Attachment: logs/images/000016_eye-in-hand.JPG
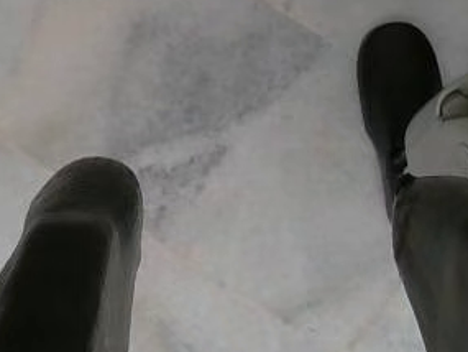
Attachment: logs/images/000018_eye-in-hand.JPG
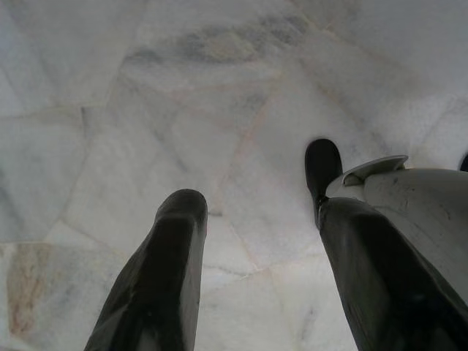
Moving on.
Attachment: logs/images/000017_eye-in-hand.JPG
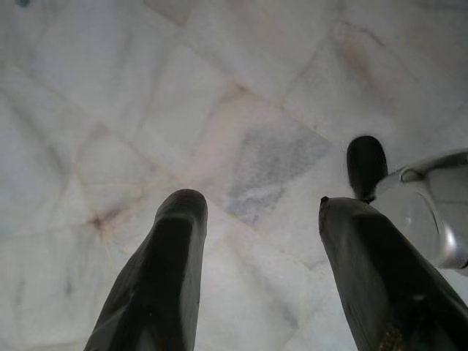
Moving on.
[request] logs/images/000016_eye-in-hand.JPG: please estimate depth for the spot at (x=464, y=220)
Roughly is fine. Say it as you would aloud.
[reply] eighty-one millimetres
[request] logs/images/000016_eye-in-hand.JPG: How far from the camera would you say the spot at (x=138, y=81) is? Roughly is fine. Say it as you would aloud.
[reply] six hundred thirty-seven millimetres
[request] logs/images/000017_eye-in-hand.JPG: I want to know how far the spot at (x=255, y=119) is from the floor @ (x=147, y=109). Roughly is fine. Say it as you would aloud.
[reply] two hundred fifty-six millimetres
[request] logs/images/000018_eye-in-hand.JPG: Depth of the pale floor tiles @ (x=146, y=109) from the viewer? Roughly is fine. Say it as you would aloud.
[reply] six hundred sixty-three millimetres
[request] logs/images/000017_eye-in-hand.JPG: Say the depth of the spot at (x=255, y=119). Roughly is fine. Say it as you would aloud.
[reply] six hundred thirty-seven millimetres
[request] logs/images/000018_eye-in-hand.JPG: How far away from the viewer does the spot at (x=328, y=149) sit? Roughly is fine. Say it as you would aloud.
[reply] six hundred four millimetres
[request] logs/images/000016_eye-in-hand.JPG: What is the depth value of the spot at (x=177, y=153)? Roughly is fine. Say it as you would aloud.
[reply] six hundred forty-eight millimetres
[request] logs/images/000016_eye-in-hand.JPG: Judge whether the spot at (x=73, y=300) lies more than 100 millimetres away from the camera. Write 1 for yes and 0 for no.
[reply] 0
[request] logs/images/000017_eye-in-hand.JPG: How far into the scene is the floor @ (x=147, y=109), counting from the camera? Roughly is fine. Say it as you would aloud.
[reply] six hundred ninety-three millimetres
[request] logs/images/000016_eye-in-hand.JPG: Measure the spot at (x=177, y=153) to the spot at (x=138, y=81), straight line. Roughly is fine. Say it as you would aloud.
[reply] seventy-nine millimetres
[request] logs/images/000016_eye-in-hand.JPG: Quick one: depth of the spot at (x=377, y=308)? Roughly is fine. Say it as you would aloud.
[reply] six hundred fifty-seven millimetres
